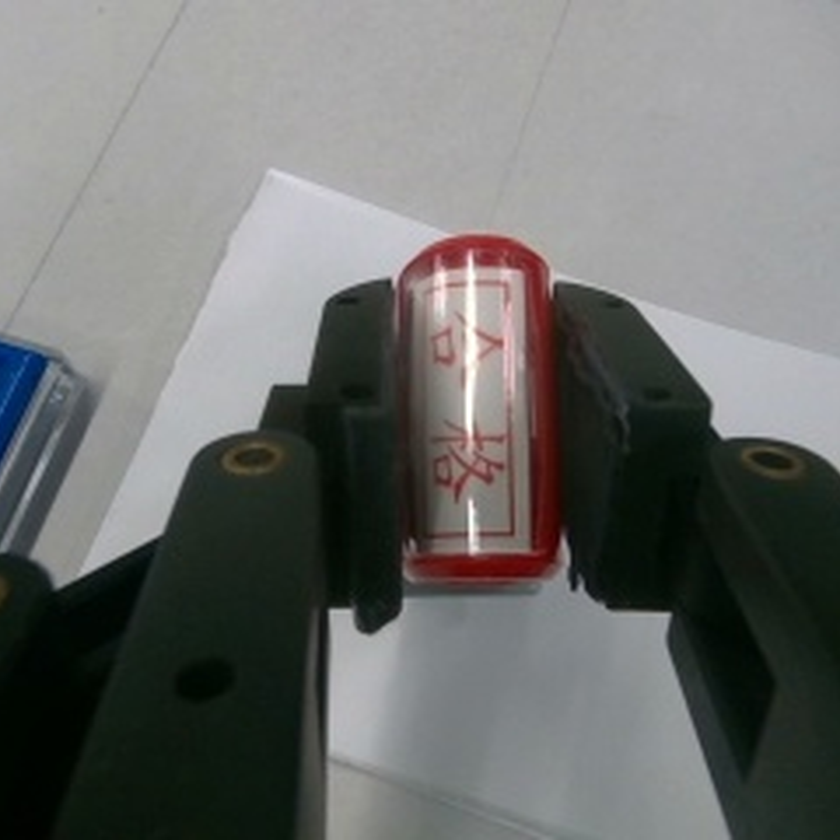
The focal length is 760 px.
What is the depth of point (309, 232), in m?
0.17
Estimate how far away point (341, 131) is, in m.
0.18
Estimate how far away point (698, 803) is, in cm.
13.9
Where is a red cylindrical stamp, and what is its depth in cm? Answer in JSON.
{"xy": [474, 285], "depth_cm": 10.5}
